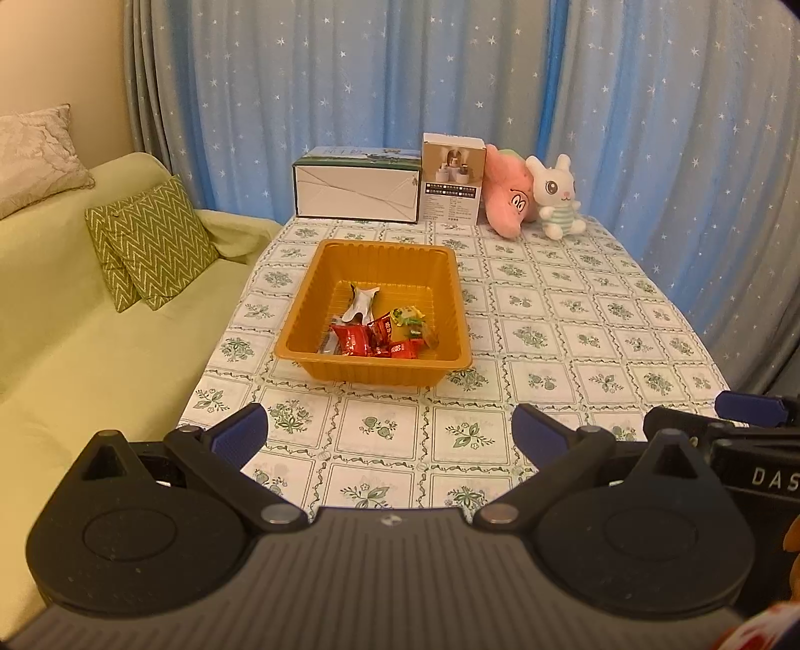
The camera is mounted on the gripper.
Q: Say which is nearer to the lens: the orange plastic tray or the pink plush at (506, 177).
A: It's the orange plastic tray.
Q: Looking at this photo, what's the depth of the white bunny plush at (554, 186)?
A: It's about 28.1in away.
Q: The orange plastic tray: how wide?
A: Something like 8.3in.
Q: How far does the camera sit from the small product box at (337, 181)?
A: Close to 29.6in.
